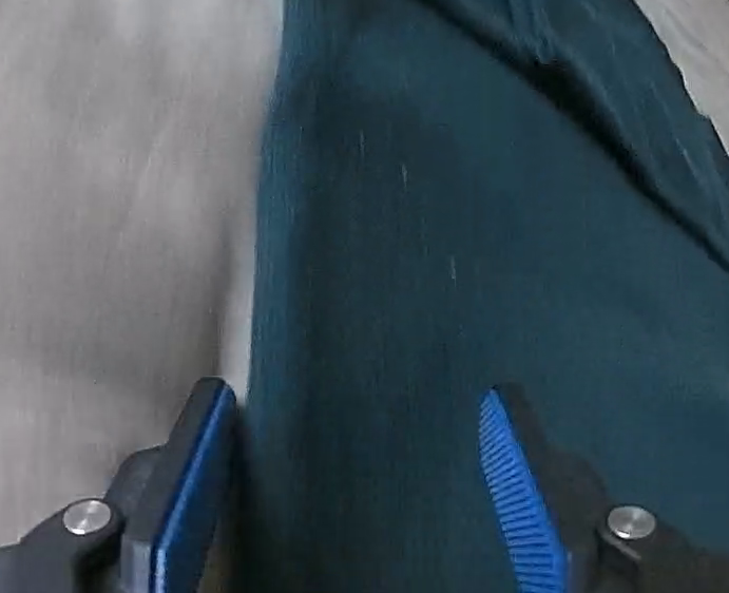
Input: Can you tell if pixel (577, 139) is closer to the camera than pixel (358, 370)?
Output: no
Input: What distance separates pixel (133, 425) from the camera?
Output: about 113 millimetres
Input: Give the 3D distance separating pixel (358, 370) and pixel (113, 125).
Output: about 76 millimetres
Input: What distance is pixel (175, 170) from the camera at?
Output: about 133 millimetres
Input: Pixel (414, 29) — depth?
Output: about 200 millimetres
